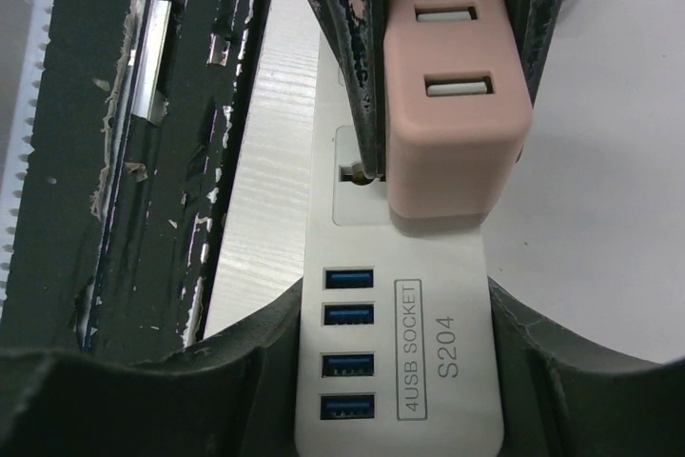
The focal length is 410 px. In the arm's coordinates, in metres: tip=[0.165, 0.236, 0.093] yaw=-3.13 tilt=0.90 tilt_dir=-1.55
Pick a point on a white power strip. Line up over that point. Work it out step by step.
White power strip: at (399, 399)
Where the gripper would land: (397, 276)
Error right in the image ≈ 0.002 m
Error up in the image ≈ -0.024 m
Image right, in the arm's axes = (cos(yaw), sin(yaw)) = (cos(-3.13), sin(-3.13)) = (-1.000, -0.012)
Image up, in the arm's axes = (-sin(yaw), cos(yaw)) = (0.012, -1.000)
Move = error right · image right + error up · image up = 0.002 · (-1.000, -0.012) + (-0.024) · (0.012, -1.000) = (-0.002, 0.024) m
Goal = tip + move = (0.165, 0.236) + (-0.002, 0.024) = (0.163, 0.260) m
Length of the move = √((-0.002)² + 0.024²) = 0.024 m
Lined up before the move (within 0.02 m)? 0.024 ≥ 0.02, so no
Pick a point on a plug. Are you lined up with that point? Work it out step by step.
Plug: at (458, 94)
Where the gripper would land: (397, 276)
Error right in the image ≈ 0.012 m
Error up in the image ≈ 0.041 m
Image right, in the arm's axes = (cos(yaw), sin(yaw)) = (cos(-3.13), sin(-3.13)) = (-1.000, -0.012)
Image up, in the arm's axes = (-sin(yaw), cos(yaw)) = (0.012, -1.000)
Move = error right · image right + error up · image up = 0.012 · (-1.000, -0.012) + 0.041 · (0.012, -1.000) = (-0.012, -0.041) m
Goal = tip + move = (0.165, 0.236) + (-0.012, -0.041) = (0.153, 0.195) m
Length of the move = √((-0.012)² + (-0.041)²) = 0.043 m
Lined up (within 0.02 m)? 0.043 ≥ 0.02, so no
